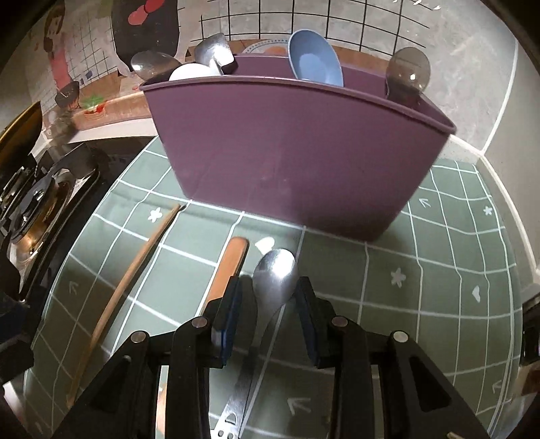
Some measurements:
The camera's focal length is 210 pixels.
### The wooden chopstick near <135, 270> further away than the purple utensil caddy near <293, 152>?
yes

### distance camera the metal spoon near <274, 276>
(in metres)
0.122m

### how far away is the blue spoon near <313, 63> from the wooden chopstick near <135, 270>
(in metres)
0.190m

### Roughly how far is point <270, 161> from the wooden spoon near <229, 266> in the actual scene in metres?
0.071m

